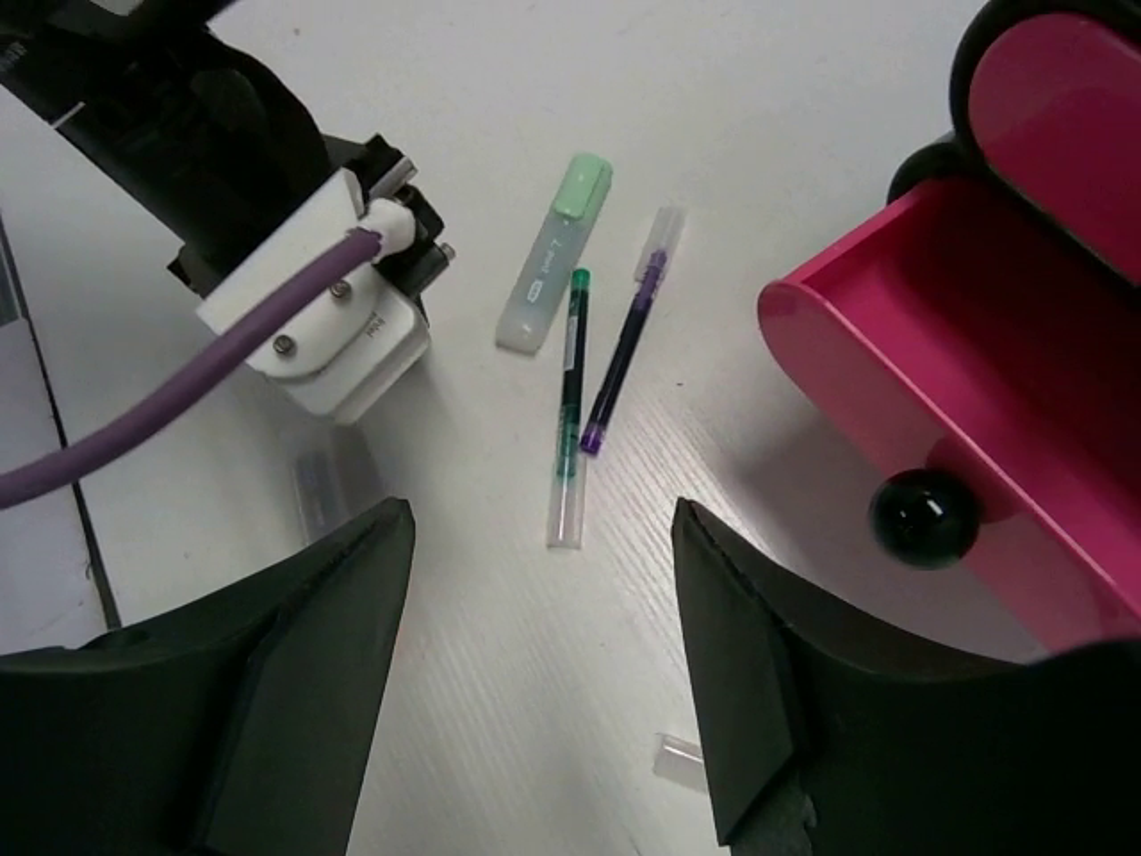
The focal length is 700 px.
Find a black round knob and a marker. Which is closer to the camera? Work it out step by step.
Black round knob: pixel (924, 516), depth ≈ 20.4 cm
Marker: pixel (671, 218), depth ≈ 37.1 cm
Comparison: 20.4 < 37.1
Closer: black round knob
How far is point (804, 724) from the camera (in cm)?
7.0
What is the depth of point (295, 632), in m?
0.086
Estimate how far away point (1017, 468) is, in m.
0.237
